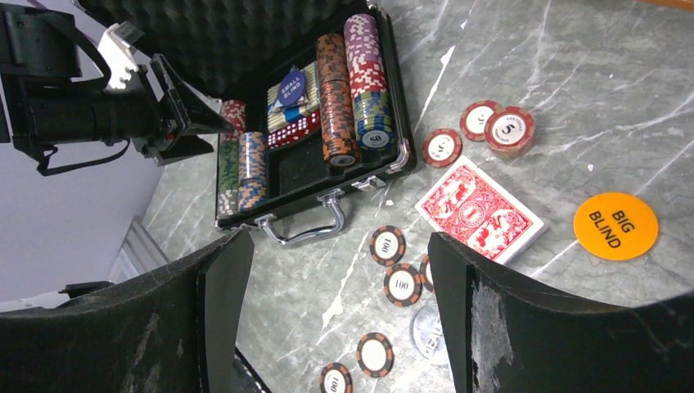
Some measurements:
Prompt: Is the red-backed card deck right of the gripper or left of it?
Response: right

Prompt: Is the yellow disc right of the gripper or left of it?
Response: right

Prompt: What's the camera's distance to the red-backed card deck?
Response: approximately 300 mm

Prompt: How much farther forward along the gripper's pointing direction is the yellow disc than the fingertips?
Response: approximately 66 mm

